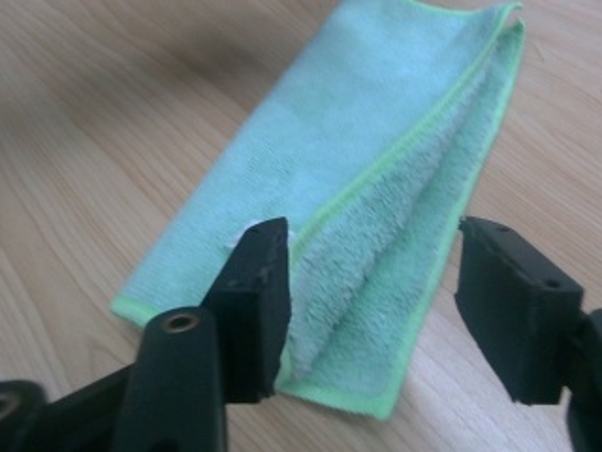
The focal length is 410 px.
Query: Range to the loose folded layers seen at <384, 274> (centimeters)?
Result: The depth is 17.7 cm.
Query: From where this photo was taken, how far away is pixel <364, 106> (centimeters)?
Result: Roughly 22.5 cm.
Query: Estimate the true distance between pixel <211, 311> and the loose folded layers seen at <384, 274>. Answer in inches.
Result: Looks like 4.5 in.
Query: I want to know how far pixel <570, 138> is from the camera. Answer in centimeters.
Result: It's about 20.4 cm away.
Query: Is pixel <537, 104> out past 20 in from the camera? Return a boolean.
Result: False
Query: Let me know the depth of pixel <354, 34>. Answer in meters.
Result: Roughly 0.251 m from the viewpoint.
